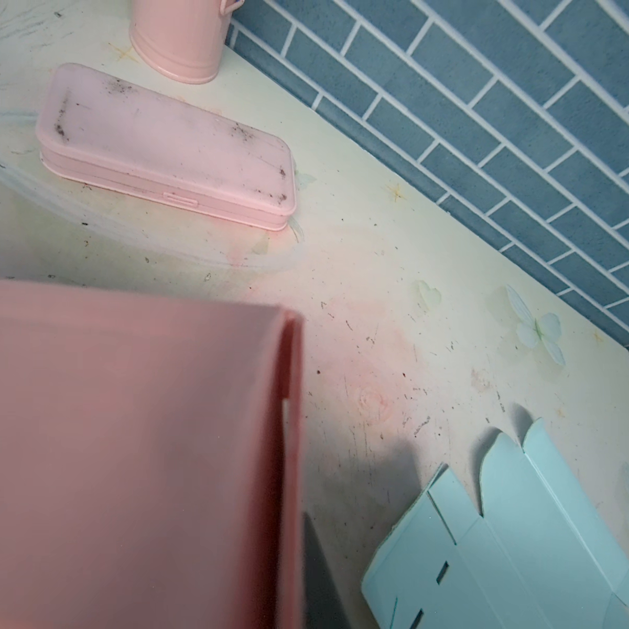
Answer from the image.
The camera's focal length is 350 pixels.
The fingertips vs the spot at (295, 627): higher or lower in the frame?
higher
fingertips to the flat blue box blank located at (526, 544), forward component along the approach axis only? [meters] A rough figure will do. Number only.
0.14
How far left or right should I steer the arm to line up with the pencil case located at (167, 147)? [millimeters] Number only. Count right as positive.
-84
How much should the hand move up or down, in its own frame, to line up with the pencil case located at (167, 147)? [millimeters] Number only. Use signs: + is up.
82
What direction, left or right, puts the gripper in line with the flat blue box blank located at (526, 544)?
right
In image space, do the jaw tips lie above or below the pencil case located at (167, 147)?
below
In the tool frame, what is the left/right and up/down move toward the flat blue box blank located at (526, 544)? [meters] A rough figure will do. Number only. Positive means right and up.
0.23, -0.22
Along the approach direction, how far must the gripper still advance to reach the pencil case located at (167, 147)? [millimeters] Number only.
257
